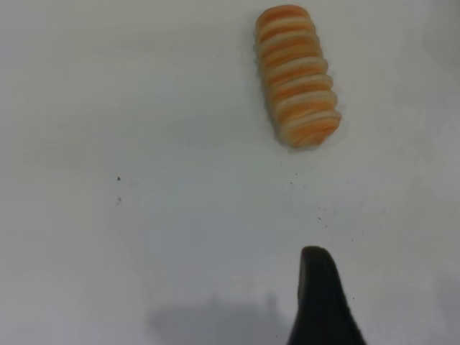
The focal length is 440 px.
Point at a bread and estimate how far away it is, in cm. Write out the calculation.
Position in the image: (297, 85)
Edge pixels: (263, 84), (327, 68)
Size in the image = sqrt((327 - 263)^2 + (84 - 68)^2) = 66 px
True size ≈ 6.2 cm
Depth = focal length * true size / size in the image = 440 * 6.2 / 66 = 41.3 cm
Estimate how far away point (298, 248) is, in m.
0.40
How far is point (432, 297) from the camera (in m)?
0.39
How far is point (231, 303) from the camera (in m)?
0.39
